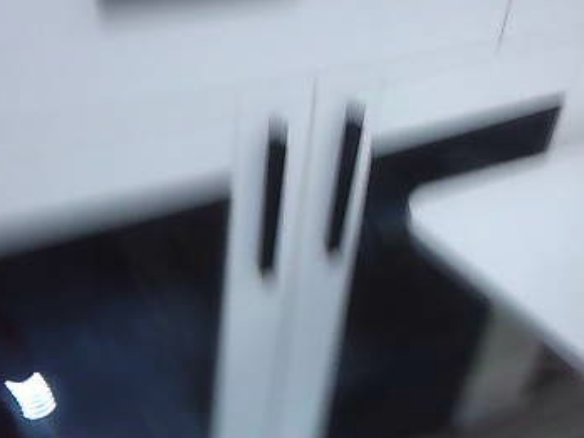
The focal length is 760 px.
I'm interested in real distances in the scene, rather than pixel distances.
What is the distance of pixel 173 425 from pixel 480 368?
1.572 feet

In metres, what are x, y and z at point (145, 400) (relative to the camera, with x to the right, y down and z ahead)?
(-0.136, 0.167, 0.699)

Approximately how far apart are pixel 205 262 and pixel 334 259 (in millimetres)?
142

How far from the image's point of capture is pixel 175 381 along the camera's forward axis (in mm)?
707

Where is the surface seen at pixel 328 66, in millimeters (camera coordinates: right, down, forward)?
(28, -117, 586)

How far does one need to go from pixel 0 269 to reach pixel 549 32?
525 millimetres

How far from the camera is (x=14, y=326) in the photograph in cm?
56.9

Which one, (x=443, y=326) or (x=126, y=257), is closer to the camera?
(x=126, y=257)

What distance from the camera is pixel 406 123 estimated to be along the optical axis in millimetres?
676

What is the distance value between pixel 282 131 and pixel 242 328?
0.682 feet

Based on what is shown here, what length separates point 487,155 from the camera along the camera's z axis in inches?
30.51

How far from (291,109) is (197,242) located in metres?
0.13

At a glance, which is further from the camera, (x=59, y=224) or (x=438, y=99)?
(x=438, y=99)

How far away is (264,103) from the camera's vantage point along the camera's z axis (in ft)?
1.87

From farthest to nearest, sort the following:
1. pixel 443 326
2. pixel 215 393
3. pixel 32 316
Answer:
1. pixel 443 326
2. pixel 215 393
3. pixel 32 316

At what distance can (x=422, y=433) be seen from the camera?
3.467ft

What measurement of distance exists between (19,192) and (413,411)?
66.9 cm

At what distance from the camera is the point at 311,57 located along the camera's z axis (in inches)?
22.52

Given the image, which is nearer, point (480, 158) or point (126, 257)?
point (126, 257)

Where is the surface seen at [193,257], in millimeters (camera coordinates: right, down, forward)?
(-81, 32, 629)

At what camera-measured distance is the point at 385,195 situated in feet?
2.35

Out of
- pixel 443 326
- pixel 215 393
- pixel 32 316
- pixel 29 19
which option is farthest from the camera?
pixel 443 326

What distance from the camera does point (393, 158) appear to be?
0.69 metres
